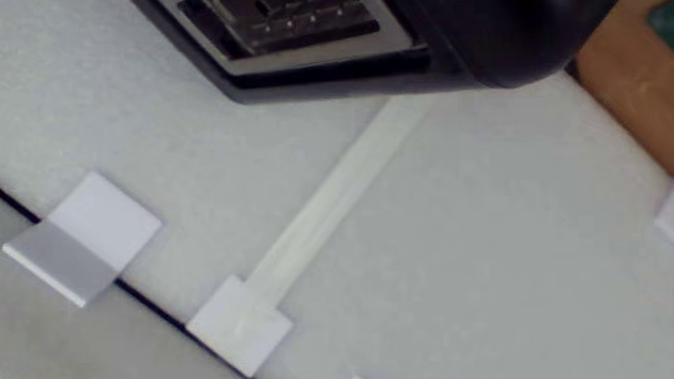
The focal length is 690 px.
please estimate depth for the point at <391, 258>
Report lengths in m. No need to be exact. 0.67 meters
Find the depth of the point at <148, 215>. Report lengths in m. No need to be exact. 0.64 meters
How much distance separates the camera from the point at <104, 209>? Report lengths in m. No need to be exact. 0.63 meters
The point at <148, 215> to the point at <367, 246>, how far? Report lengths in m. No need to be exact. 0.20 meters
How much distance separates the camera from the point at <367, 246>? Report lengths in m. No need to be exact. 0.66 meters
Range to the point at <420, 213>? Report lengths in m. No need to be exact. 0.68 meters
